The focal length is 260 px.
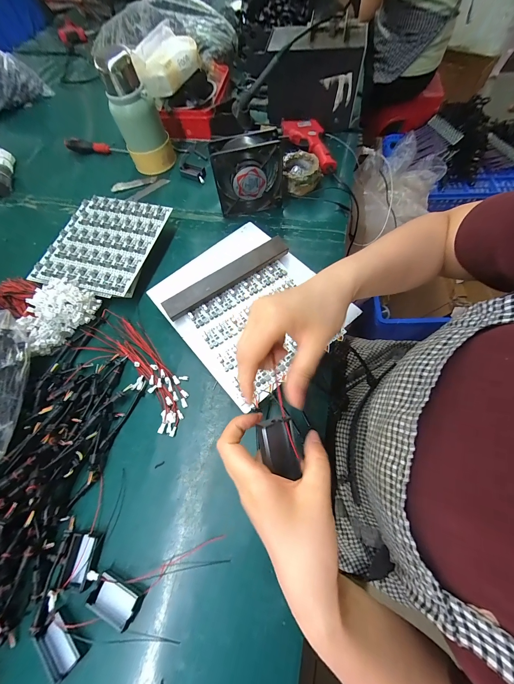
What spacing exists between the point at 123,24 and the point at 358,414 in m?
1.11

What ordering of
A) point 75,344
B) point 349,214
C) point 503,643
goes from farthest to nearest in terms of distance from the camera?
1. point 349,214
2. point 75,344
3. point 503,643

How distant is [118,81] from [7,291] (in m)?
0.41

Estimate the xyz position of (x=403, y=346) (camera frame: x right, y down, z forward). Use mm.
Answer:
(265, 9, 464)

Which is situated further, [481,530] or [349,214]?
[349,214]

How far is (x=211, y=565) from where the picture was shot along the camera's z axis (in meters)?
0.29

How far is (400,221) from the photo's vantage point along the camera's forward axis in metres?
0.76

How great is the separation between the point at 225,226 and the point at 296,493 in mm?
470

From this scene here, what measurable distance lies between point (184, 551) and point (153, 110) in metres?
0.72

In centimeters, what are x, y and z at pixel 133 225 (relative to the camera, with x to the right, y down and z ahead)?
(-22.7, -21.6, 47.4)

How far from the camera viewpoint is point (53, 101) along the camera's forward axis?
0.73 metres

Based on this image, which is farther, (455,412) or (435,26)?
(435,26)

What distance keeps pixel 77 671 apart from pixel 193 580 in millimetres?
136

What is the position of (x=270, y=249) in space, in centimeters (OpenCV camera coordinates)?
(2.2, -14.7, 40.6)

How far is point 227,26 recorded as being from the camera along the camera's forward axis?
63.3cm

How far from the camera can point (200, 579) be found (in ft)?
0.93

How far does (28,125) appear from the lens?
73.9cm

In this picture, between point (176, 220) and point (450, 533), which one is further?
point (176, 220)

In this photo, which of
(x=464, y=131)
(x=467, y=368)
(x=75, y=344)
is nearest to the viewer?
(x=467, y=368)

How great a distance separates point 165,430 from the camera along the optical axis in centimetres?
35.1

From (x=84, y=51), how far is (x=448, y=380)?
1348 millimetres

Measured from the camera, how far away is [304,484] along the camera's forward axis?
0.19m

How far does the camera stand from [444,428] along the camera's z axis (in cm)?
18.6
